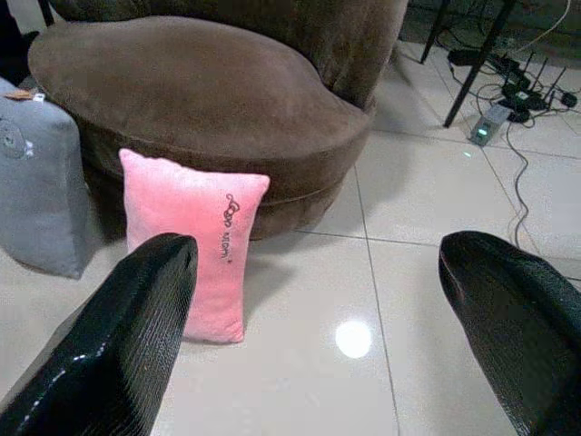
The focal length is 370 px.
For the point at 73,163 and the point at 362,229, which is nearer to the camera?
the point at 73,163

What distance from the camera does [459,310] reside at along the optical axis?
9.5 cm

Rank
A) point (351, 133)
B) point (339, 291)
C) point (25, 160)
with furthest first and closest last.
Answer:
point (339, 291)
point (351, 133)
point (25, 160)

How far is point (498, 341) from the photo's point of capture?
0.08 metres

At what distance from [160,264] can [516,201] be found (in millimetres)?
1481

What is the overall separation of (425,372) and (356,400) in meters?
0.18

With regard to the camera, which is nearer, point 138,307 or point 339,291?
point 138,307

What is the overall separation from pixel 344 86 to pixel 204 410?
753 mm

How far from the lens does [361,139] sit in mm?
882

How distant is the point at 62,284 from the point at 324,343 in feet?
2.06

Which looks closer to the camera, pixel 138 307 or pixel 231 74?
pixel 138 307

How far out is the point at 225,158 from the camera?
27.94 inches

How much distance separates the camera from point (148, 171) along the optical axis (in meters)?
0.68

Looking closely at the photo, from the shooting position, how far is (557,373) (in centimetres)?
6.2

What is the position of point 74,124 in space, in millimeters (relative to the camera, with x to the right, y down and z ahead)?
(-414, -173, 714)

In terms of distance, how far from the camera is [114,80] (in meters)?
0.73

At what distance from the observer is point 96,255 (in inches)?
36.18

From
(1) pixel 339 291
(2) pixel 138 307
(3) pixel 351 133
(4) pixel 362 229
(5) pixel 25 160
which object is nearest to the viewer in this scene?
(2) pixel 138 307

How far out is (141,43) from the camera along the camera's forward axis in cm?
82.1

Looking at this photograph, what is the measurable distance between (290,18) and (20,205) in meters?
0.78

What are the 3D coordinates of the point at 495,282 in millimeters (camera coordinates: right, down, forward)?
(44, 14, 77)

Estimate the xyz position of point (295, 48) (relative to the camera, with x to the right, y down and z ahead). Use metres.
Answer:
(0.021, -0.451, 1.001)

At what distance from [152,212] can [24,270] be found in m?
0.45
